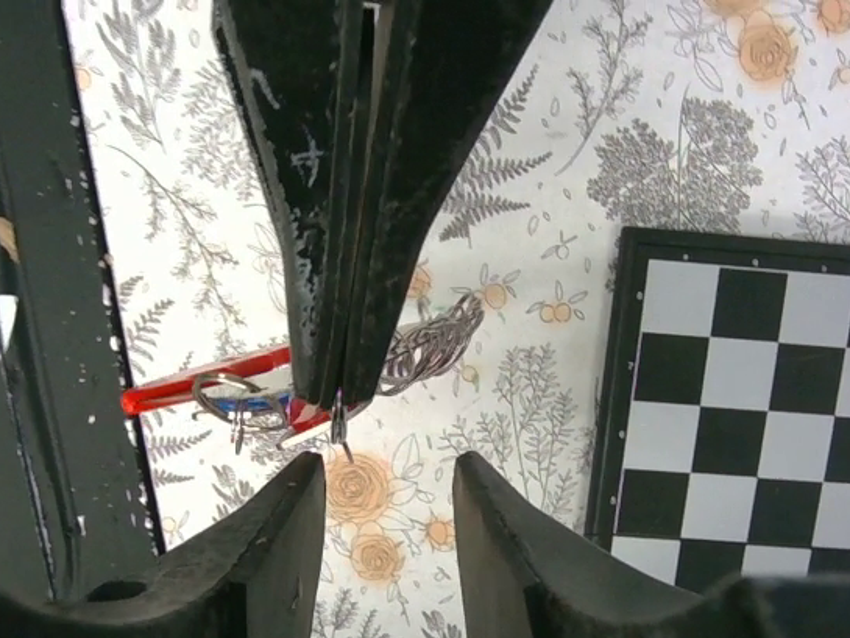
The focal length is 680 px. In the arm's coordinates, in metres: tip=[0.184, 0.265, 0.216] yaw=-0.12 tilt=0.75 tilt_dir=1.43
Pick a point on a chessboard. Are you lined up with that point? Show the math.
Chessboard: at (824, 425)
Where the gripper would land if lowered vertically: (387, 367)
Error right in the image ≈ 0.225 m
Error up in the image ≈ -0.030 m
Image right, in the arm's axes = (cos(yaw), sin(yaw)) = (cos(-0.12), sin(-0.12)) = (0.993, -0.120)
Image up, in the arm's axes = (-sin(yaw), cos(yaw)) = (0.120, 0.993)
Move = error right × image right + error up × image up = 0.225 × (0.993, -0.120) + (-0.030) × (0.120, 0.993) = (0.220, -0.057) m
Goal = tip + move = (0.184, 0.265) + (0.220, -0.057) = (0.404, 0.208) m
Length of the move = √(0.220² + (-0.057)²) = 0.227 m
Lined up (within 0.02 m)? 0.227 ≥ 0.02, so no
